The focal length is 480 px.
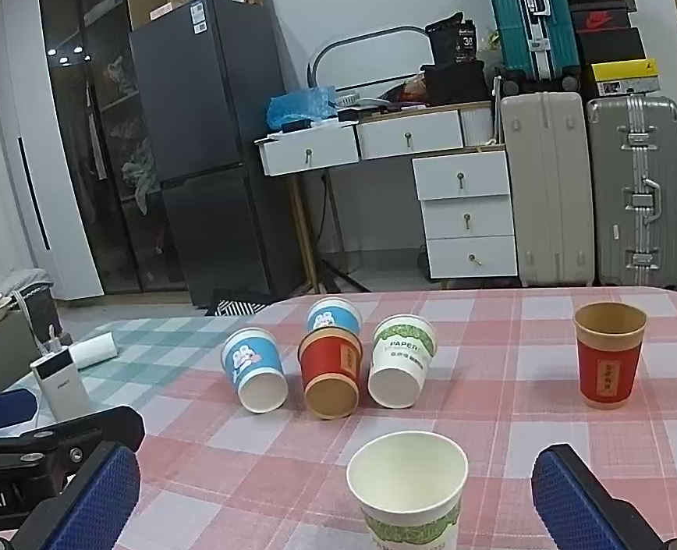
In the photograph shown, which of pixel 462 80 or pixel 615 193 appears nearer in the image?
pixel 615 193

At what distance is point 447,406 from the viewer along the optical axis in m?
0.459

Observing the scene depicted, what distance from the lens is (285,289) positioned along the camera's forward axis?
224.1 centimetres

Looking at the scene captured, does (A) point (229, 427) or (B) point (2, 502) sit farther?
(A) point (229, 427)

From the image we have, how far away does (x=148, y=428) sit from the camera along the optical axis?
1.680 feet

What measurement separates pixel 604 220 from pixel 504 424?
1403 millimetres

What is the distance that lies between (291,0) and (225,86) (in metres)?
0.698

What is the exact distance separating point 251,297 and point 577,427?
75.83 inches

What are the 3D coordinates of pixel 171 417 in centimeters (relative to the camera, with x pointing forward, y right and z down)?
(53.1, -20.0, 16.8)

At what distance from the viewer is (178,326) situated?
109.6 centimetres

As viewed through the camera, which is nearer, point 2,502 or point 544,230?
point 2,502

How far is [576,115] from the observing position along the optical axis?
1449 mm

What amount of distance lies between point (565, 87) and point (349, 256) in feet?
4.523

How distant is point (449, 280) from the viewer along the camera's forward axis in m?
1.913

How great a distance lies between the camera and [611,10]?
1.403 metres

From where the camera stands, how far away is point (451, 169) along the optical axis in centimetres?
169.9

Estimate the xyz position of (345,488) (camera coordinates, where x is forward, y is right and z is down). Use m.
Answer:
(0.372, 0.006, 0.177)
